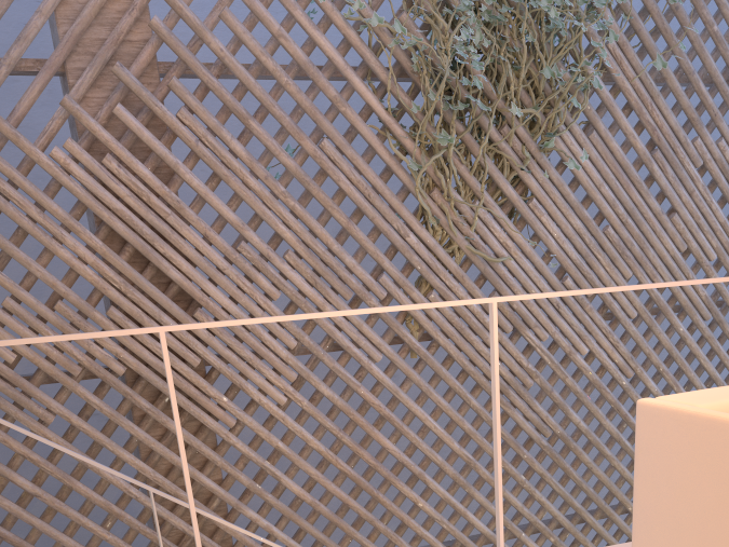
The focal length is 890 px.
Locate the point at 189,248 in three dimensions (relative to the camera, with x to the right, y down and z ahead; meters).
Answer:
(-0.50, -0.05, 2.86)

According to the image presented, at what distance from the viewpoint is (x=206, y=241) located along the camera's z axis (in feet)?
9.65

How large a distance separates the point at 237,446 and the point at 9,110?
1951 millimetres

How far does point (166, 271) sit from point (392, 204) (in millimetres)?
752

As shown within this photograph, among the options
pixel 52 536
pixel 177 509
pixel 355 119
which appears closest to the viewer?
pixel 52 536

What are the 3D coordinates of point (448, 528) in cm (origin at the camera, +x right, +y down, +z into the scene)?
(30, 87, 319)

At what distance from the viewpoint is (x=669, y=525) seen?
124cm

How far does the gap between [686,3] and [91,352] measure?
3647 mm

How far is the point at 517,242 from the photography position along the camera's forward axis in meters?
3.32

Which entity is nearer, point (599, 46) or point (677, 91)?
point (599, 46)

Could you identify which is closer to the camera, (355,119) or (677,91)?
(355,119)

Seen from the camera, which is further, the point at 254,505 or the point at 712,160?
the point at 254,505

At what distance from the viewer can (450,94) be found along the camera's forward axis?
3287mm

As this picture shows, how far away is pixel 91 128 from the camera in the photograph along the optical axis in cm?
277

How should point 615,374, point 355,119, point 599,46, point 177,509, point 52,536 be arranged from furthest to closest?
point 615,374
point 599,46
point 355,119
point 177,509
point 52,536

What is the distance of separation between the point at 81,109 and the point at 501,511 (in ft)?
5.58

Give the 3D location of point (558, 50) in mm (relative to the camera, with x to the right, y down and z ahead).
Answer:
(653, -683, 3449)

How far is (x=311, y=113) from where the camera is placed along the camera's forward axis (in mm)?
3028

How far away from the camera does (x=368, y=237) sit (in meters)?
3.16

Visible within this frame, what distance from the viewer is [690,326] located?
12.2ft

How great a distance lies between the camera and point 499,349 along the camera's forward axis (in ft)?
10.8

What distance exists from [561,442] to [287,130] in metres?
2.64

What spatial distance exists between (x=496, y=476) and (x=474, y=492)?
64.6 inches
